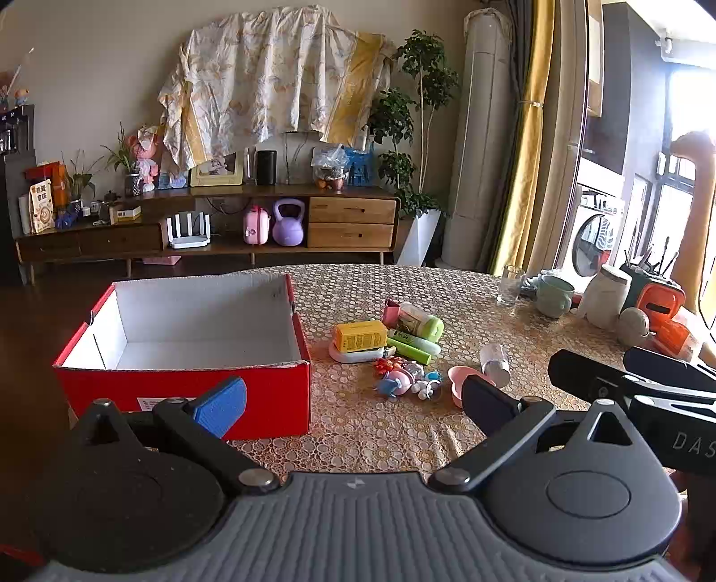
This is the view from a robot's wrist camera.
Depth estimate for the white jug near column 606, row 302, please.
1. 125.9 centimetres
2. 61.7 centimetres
2
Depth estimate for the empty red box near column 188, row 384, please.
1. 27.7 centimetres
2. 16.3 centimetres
1
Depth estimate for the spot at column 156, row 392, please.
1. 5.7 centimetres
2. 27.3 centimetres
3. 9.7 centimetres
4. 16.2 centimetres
2
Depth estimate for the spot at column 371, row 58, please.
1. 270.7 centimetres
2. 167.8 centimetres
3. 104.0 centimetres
2
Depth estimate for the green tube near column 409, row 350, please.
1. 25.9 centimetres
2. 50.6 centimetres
2
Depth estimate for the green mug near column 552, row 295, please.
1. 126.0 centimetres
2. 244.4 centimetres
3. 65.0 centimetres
3
